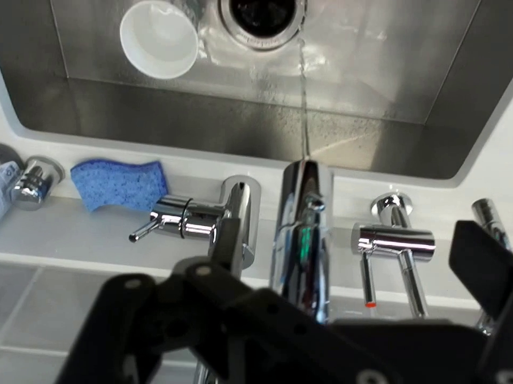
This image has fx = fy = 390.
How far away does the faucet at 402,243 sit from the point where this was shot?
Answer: 46.3cm.
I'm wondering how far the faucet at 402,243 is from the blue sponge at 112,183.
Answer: 35.8cm.
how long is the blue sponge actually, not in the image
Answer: 10.8cm.
